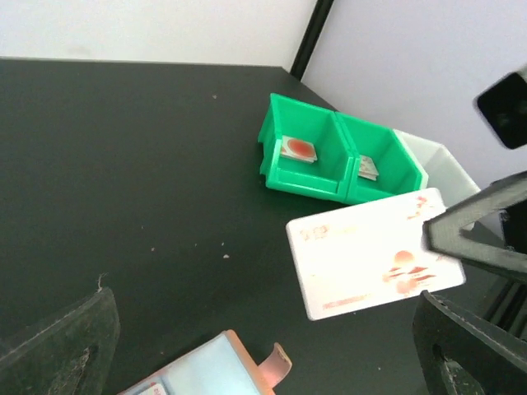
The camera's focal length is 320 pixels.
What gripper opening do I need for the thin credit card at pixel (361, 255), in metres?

0.070 m

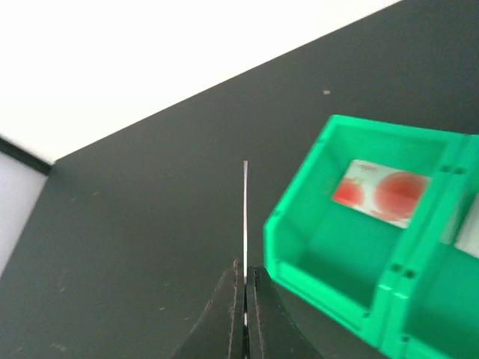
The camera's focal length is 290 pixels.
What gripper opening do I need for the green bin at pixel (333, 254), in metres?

0.119 m

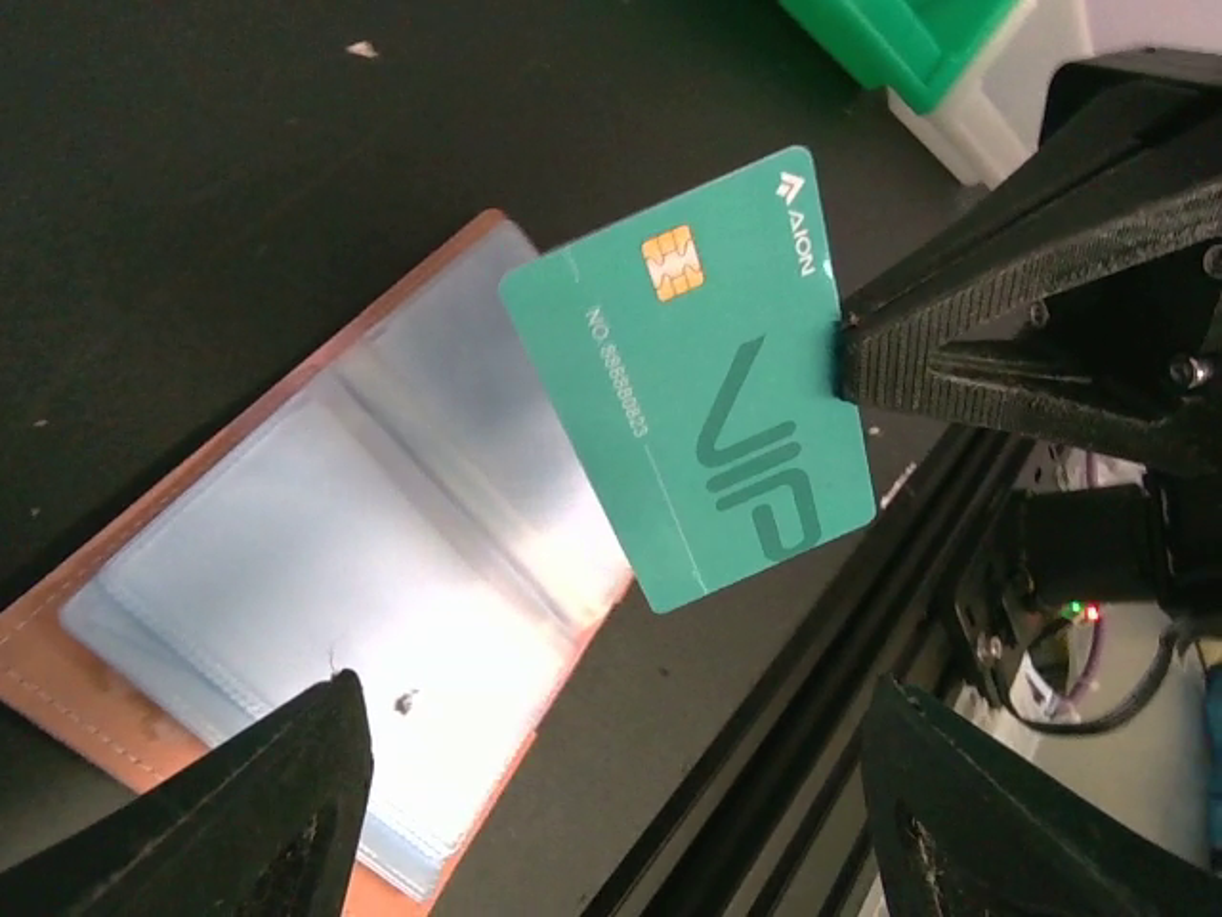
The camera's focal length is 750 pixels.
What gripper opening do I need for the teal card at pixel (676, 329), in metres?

0.050 m

